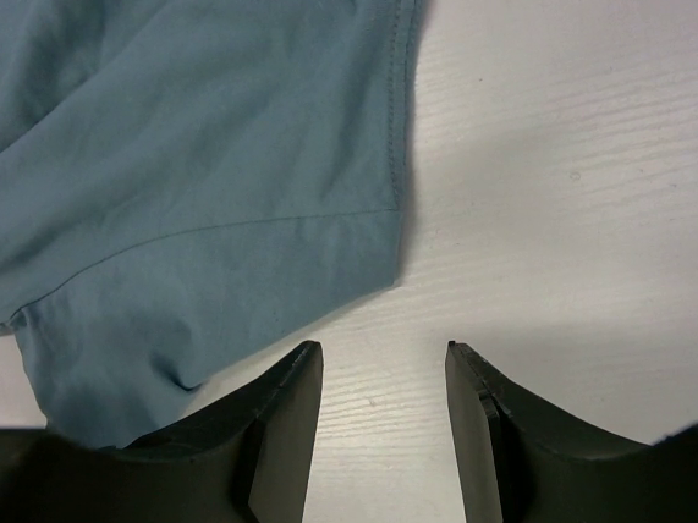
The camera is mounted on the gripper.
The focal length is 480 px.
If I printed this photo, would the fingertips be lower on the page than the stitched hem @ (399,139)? Yes.
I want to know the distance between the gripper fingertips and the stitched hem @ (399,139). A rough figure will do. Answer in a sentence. Right now, the stitched hem @ (399,139) is 4 in from the gripper tips.
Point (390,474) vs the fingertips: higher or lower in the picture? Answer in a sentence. In the picture, point (390,474) appears lower than the fingertips.
